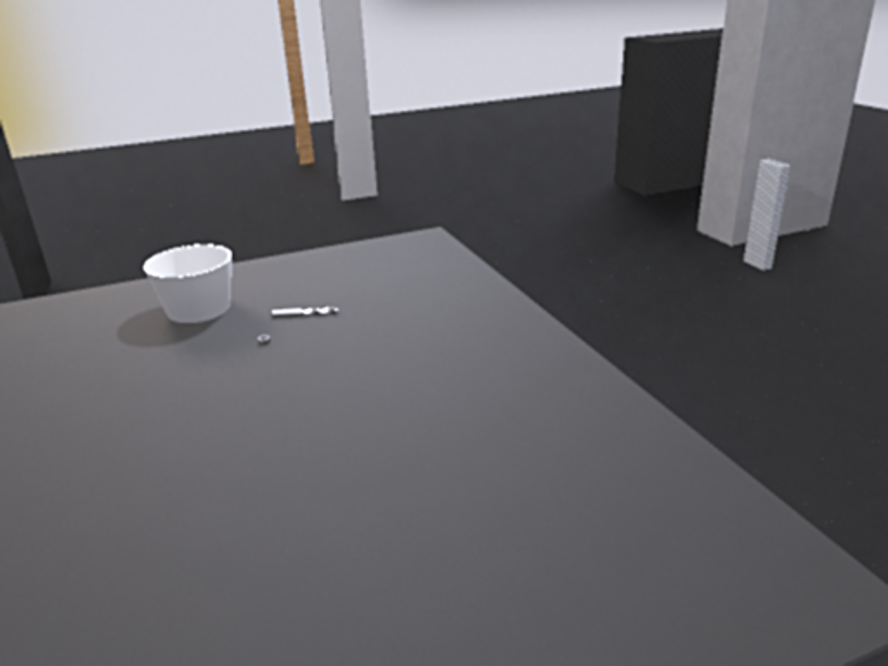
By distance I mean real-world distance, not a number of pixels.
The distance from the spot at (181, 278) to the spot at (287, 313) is 137 millimeters.
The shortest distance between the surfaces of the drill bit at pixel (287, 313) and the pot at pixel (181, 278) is 67 millimeters.
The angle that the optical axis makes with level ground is 28 degrees.
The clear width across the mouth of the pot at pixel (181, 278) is 106 millimeters.
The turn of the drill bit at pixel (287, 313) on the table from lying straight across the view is 2 degrees.
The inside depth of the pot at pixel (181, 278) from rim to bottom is 64 millimeters.
